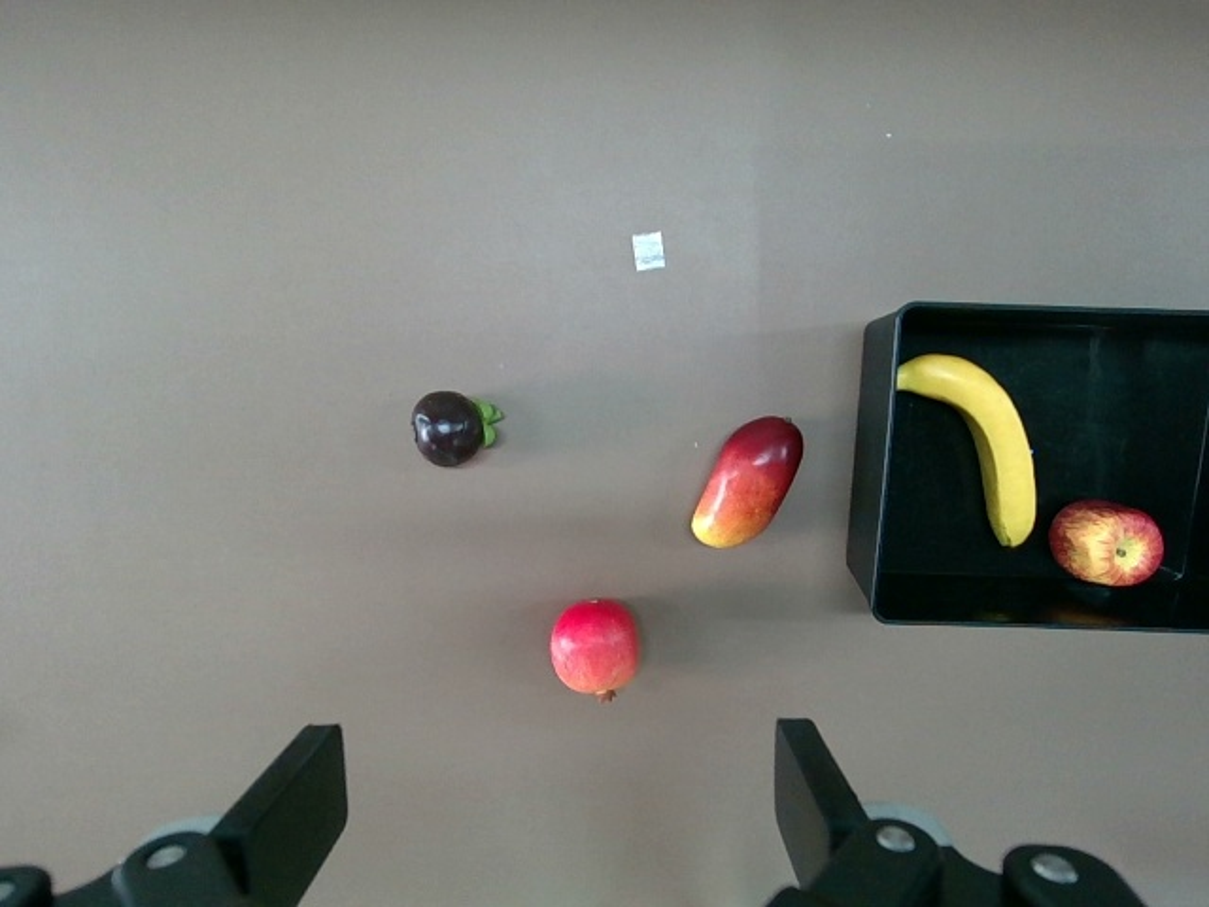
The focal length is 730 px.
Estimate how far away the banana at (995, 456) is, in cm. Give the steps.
True size: about 16.5 cm
Edges: (928, 353), (1034, 514)
Size in pixels = sqrt((1034 - 928)^2 + (514 - 353)^2) = 193 px
Distance = focal length * true size / size in pixels = 730 * 16.5 / 193 = 62.4 cm
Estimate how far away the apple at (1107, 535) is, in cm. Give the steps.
True size: about 6.8 cm
Edges: (1096, 583), (1116, 503)
Size in pixels = sqrt((1116 - 1096)^2 + (583 - 503)^2) = 82 px
Distance = focal length * true size / size in pixels = 730 * 6.8 / 82 = 60.5 cm
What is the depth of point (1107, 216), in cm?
60.3
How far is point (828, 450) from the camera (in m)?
0.64
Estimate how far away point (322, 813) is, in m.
0.14
